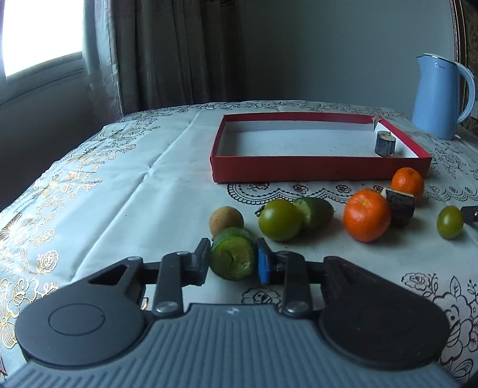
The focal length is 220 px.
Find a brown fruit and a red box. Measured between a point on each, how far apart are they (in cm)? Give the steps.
Brown fruit: at (224, 217), depth ≈ 17.8 cm
Red box: at (277, 146), depth ≈ 33.7 cm
Offset in the image plane ≈ 11.8 cm
Depth offset = 33.7 - 17.8 = 15.9 cm
Distance = √(offset in the image plane² + depth offset²) = √(11.8² + 15.9²) = 19.8 cm
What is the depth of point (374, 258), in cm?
15.0
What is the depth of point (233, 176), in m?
0.253
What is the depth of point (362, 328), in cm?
4.5
